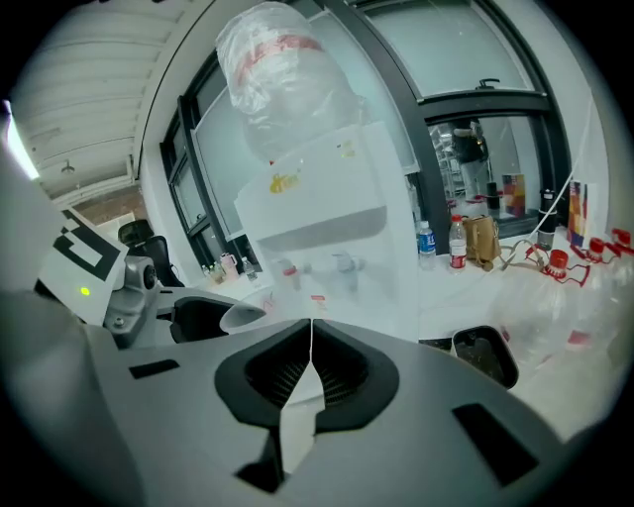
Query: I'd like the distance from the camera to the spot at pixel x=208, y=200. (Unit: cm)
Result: 125cm
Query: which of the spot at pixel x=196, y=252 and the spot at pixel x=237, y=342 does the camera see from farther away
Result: the spot at pixel x=196, y=252
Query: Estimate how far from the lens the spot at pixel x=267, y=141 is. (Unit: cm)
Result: 25cm
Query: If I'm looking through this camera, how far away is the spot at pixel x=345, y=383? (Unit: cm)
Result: 7cm
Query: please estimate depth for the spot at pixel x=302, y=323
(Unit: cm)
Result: 10cm
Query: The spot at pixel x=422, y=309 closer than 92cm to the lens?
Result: yes
